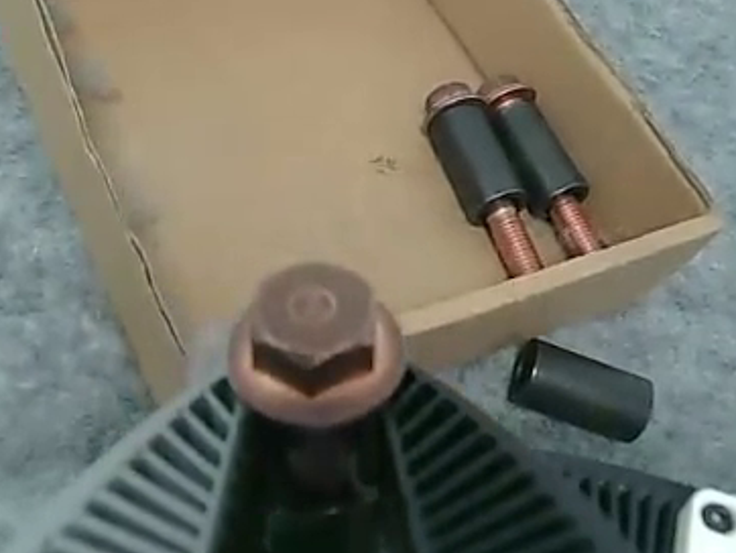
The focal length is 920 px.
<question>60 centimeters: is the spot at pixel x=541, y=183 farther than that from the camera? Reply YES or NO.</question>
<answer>NO</answer>
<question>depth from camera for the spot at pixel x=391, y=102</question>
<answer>28.5 centimeters</answer>
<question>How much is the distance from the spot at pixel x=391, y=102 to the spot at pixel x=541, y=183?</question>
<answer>5.5 centimeters</answer>
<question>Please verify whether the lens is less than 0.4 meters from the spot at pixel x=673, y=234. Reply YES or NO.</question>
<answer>YES</answer>
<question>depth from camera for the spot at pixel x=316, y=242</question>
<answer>24.5 centimeters</answer>
